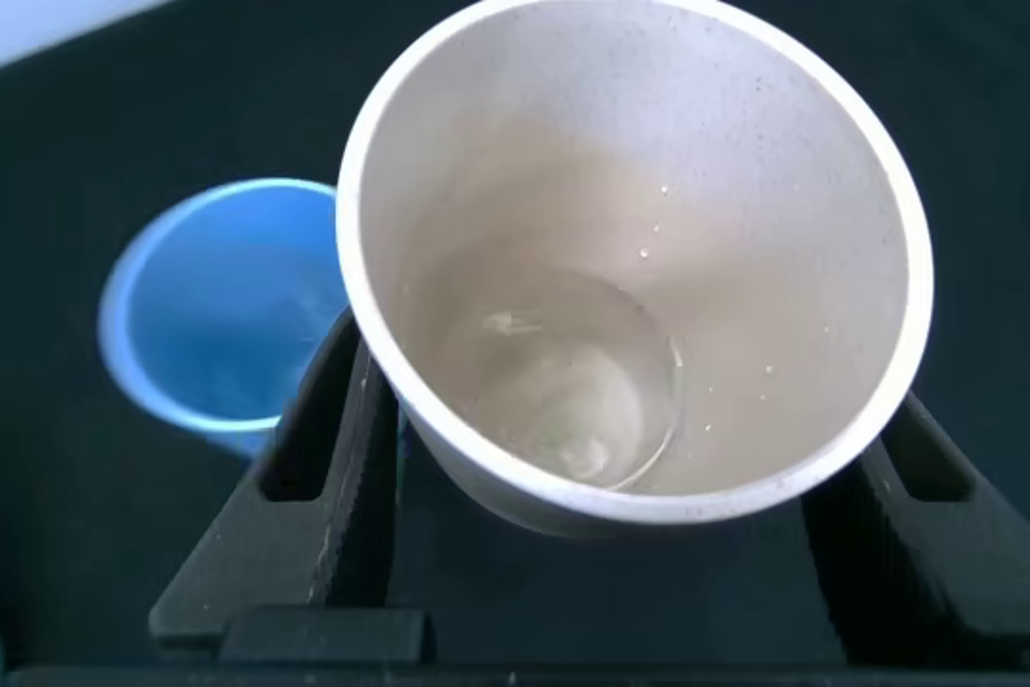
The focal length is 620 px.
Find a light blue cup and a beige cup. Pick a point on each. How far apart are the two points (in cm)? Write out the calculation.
Light blue cup: pixel (226, 294), depth ~ 19.3 cm
Beige cup: pixel (638, 250), depth ~ 13.2 cm
Offset in the image plane ~ 11.9 cm
Depth offset = 19.3 - 13.2 = 6.1 cm
Distance = sqrt(offset in the image plane**2 + depth offset**2) = sqrt(11.9**2 + 6.1**2) = 13.4 cm
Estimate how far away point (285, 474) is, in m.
0.083
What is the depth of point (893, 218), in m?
0.079
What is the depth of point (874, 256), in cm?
8.3
